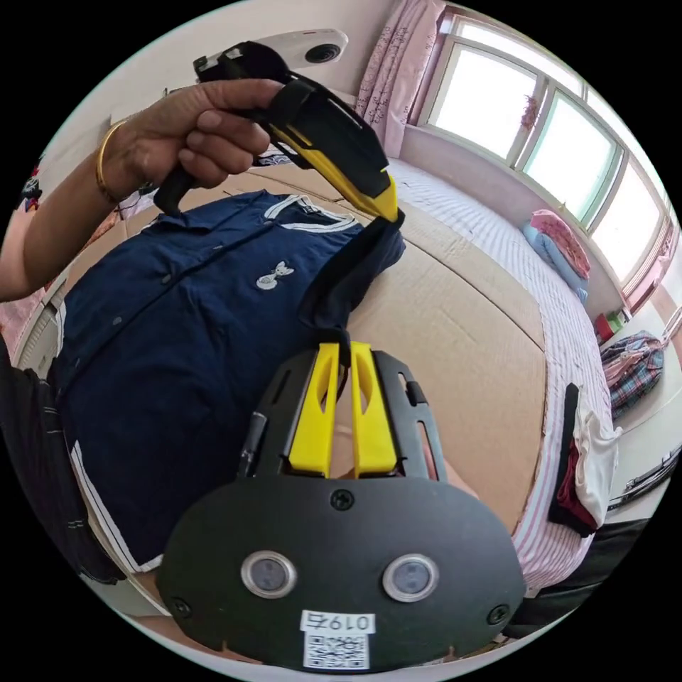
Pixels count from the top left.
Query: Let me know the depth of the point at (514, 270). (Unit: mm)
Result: 909 mm.
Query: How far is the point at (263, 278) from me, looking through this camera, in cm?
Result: 41.9 cm.
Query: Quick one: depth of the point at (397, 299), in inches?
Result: 19.1 in.
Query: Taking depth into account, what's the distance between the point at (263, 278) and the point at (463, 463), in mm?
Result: 568 mm.
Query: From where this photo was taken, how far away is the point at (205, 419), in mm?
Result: 252 mm.
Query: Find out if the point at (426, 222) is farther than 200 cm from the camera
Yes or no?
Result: No.
